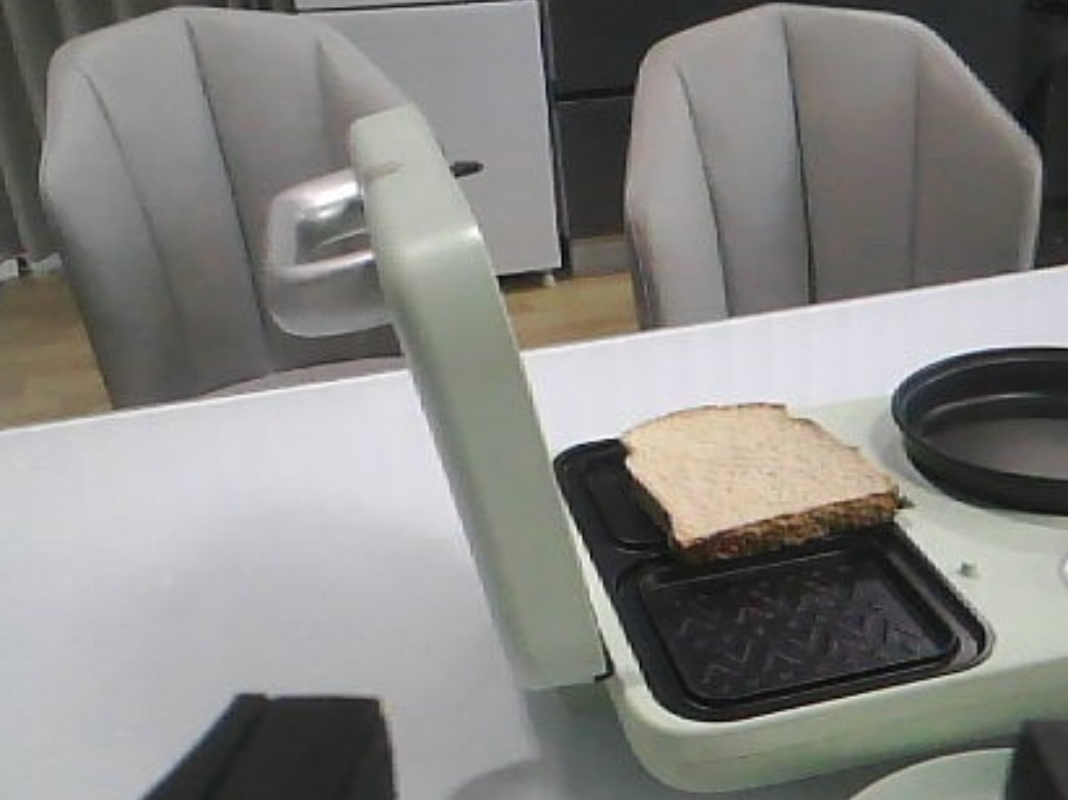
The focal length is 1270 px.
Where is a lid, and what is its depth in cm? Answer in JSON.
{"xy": [440, 284], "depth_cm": 34.2}
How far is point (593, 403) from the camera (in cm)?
86.1
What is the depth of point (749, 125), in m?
1.43
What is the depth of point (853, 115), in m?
1.45
